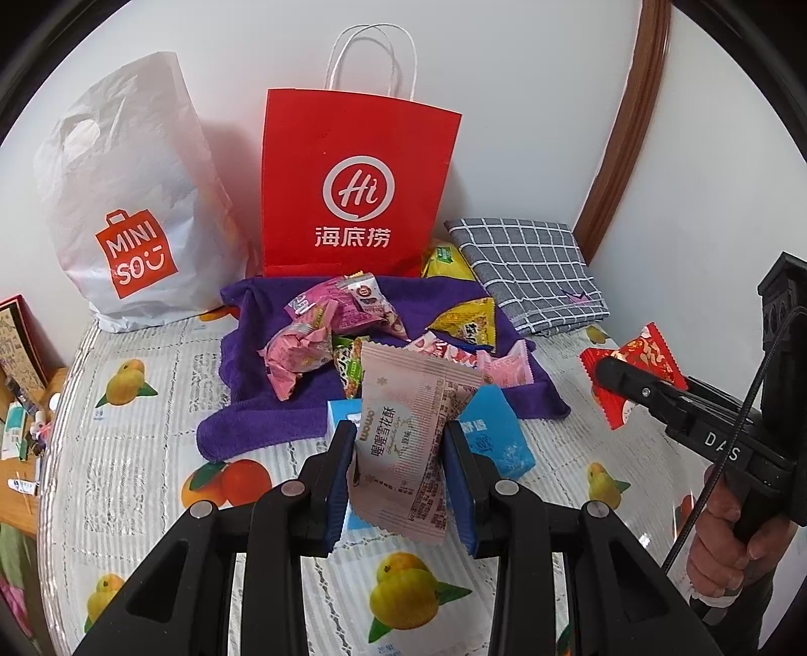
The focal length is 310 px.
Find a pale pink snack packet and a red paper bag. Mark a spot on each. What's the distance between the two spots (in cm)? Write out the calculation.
Pale pink snack packet: at (298, 349), depth ≈ 26.2 cm
Red paper bag: at (354, 171), depth ≈ 30.7 cm
Difference in the image plane ≈ 20.4 cm
Depth difference = 30.7 − 26.2 = 4.5 cm
Total distance = √(difference in the image plane² + depth difference²) = √(20.4² + 4.5²) = 20.9 cm
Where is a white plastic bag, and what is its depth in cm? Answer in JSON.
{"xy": [147, 237], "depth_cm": 23.3}
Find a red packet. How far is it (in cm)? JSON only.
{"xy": [648, 351], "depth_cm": 15.1}
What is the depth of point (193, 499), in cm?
19.1
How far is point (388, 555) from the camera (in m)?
0.201
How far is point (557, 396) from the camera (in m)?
0.329
